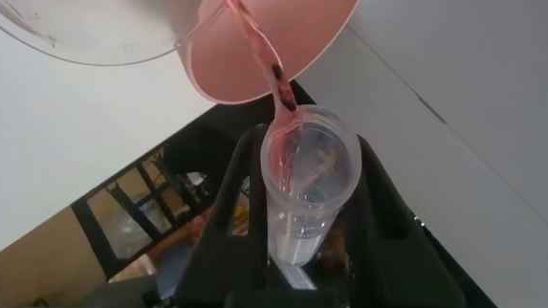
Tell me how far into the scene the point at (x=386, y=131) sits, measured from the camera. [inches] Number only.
20.2

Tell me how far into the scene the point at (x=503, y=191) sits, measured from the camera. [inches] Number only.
14.0

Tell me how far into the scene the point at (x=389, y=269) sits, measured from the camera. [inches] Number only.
2.7

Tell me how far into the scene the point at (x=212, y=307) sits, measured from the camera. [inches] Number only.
2.6

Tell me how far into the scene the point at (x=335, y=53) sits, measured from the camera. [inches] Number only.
19.7

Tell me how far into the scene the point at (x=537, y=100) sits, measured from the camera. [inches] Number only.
9.9

